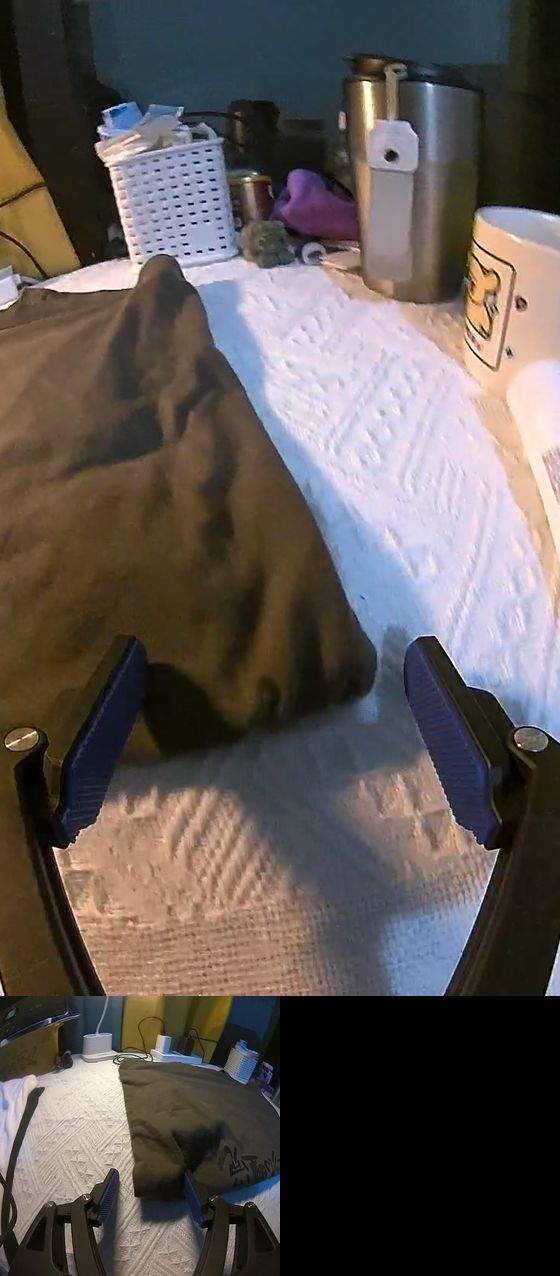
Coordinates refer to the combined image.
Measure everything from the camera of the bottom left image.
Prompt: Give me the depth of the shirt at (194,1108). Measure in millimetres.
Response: 166mm.

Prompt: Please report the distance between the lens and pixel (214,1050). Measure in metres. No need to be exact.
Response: 0.38m.

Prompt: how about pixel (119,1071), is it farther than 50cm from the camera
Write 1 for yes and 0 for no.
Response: 0

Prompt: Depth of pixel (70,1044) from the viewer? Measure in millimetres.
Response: 312mm.

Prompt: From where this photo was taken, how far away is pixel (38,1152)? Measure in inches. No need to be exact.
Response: 5in.

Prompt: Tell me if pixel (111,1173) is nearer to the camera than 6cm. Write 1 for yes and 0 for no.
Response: 0

